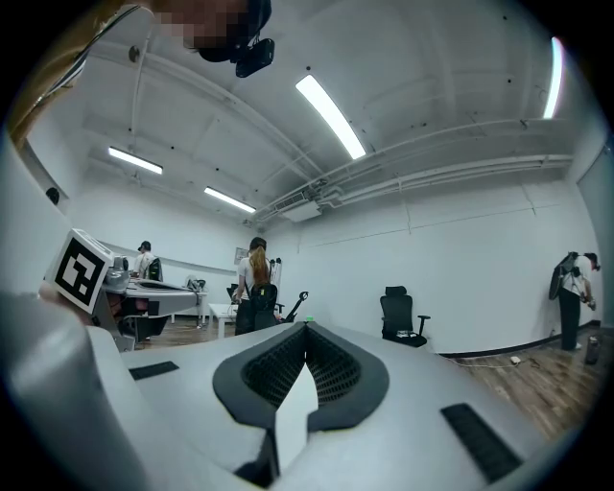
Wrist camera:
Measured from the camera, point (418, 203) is 2.2 m away.
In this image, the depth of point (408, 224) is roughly 2.2 m.
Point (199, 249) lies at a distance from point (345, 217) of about 3.7 m.
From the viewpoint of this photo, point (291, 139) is 2.2 m away.
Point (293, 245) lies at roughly 3.9 m from the camera.
